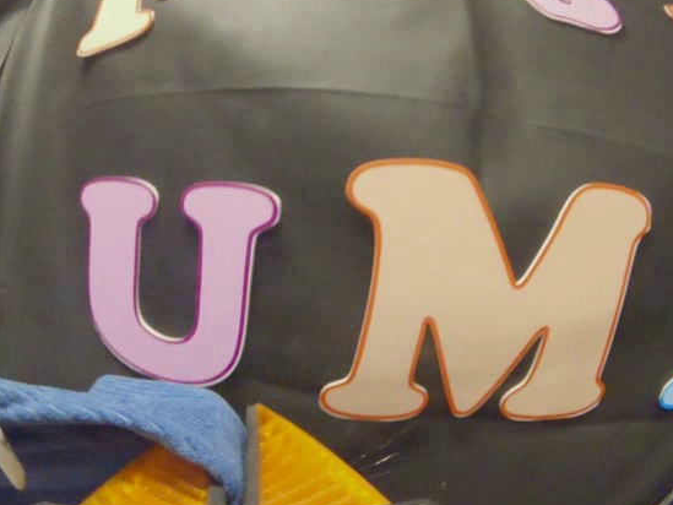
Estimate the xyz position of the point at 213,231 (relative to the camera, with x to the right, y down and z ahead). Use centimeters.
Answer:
(-12.8, -2.6, 39.4)

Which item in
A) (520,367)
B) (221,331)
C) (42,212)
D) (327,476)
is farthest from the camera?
(42,212)

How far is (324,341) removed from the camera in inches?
14.73

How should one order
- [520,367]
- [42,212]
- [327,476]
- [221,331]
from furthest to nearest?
[42,212] → [221,331] → [520,367] → [327,476]

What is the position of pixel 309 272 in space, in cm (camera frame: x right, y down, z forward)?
(-2.6, 2.2, 38.0)

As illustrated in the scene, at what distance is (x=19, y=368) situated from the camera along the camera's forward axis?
16.71 inches

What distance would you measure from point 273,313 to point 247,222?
0.108m

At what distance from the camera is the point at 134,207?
0.422 meters

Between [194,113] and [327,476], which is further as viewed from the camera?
[194,113]

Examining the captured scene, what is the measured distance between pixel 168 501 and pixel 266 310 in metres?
0.318

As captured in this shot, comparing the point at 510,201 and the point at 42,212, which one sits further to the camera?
the point at 42,212

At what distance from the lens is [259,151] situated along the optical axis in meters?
0.393

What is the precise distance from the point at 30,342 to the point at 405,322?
1.708 ft

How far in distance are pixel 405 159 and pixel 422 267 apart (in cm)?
10.9

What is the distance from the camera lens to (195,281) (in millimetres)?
405

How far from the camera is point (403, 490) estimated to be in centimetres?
36.3

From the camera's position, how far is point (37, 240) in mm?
451

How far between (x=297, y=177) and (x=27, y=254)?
17.04 inches

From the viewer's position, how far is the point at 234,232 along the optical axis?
1.277 feet

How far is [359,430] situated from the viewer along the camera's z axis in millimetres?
370

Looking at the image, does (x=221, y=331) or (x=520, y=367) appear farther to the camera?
(x=221, y=331)

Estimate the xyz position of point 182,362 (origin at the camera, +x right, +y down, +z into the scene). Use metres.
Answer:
(-0.169, 0.144, 0.399)

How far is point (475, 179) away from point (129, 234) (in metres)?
0.392
